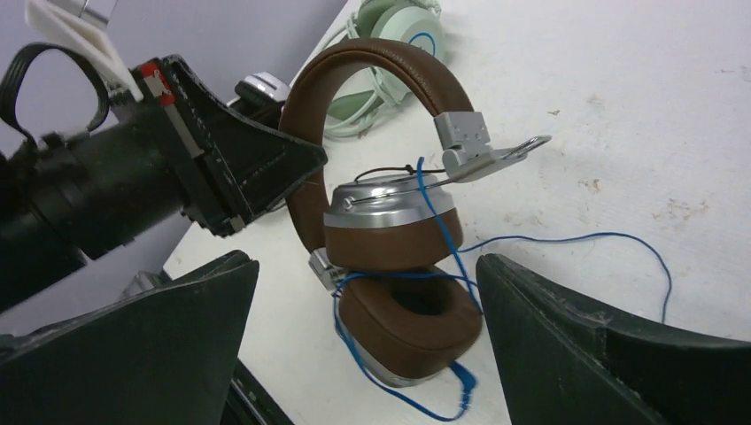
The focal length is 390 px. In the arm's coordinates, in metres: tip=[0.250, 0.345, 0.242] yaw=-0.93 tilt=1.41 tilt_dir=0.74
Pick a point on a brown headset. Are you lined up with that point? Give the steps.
Brown headset: pixel (413, 341)
Going straight down, the gripper lands at: (438, 308)
Offset right in the image: about -0.006 m
Offset up in the image: about -0.021 m
Image right, in the arm's axes = (cos(yaw), sin(yaw)) = (cos(-0.93), sin(-0.93)) = (0.598, -0.802)
Image up, in the arm's axes = (-sin(yaw), cos(yaw)) = (0.802, 0.598)
Move = offset right * image right + offset up * image up = -0.006 * (0.598, -0.802) + (-0.021) * (0.802, 0.598) = (-0.020, -0.008) m
Target = tip + move = (0.250, 0.345) + (-0.020, -0.008) = (0.230, 0.337) m
Length of the move = sqrt((-0.020)^2 + (-0.008)^2) = 0.022 m
Lined up (within 0.02 m)? 0.022 >= 0.02, so no
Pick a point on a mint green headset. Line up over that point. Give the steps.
Mint green headset: pixel (395, 19)
Going straight down, the gripper lands at: (438, 308)
Offset right in the image: about -0.042 m
Offset up in the image: about 0.353 m
Image right, in the arm's axes = (cos(yaw), sin(yaw)) = (cos(-0.93), sin(-0.93)) = (0.598, -0.802)
Image up, in the arm's axes = (-sin(yaw), cos(yaw)) = (0.802, 0.598)
Move = offset right * image right + offset up * image up = -0.042 * (0.598, -0.802) + 0.353 * (0.802, 0.598) = (0.258, 0.245) m
Target = tip + move = (0.250, 0.345) + (0.258, 0.245) = (0.508, 0.590) m
Length of the move = sqrt(0.258^2 + 0.245^2) = 0.356 m
Lined up to begin with (within 0.02 m)? 0.356 >= 0.02, so no
